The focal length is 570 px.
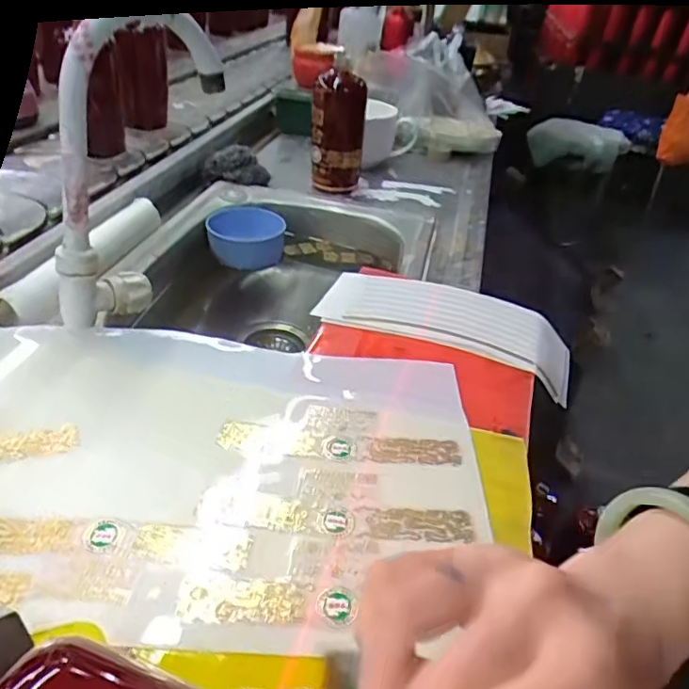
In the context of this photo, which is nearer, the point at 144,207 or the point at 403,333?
the point at 403,333

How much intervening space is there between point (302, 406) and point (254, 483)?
0.088 m

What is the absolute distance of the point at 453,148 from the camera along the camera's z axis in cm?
107.2

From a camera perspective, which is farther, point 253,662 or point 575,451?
point 575,451

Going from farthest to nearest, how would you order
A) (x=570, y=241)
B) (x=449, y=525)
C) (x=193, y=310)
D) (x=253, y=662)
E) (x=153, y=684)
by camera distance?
1. (x=570, y=241)
2. (x=193, y=310)
3. (x=449, y=525)
4. (x=253, y=662)
5. (x=153, y=684)

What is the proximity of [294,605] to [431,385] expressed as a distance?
23.4 cm

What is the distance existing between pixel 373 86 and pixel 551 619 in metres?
1.344

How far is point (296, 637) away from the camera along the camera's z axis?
32.8cm

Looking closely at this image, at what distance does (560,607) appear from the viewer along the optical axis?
176mm

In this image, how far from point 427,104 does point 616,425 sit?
94.3 centimetres

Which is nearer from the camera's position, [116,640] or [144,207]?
[116,640]

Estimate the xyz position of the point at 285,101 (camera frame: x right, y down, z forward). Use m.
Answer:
(-0.111, -0.458, 1.067)

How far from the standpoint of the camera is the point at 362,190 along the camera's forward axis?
91.1cm

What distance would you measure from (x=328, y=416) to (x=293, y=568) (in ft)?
0.450

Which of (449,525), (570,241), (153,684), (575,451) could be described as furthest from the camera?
(570,241)

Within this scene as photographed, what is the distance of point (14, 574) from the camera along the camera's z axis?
346mm

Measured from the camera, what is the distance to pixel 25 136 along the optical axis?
31.27 inches

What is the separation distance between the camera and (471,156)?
110.9 cm

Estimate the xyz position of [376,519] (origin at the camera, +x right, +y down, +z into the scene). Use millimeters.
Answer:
(22, 121, 394)

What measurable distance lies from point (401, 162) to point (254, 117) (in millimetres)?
345

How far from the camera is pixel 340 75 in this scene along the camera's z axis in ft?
2.639

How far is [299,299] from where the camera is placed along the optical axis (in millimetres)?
880

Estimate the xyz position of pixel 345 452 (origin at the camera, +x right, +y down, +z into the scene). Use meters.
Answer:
(0.001, 0.084, 0.440)
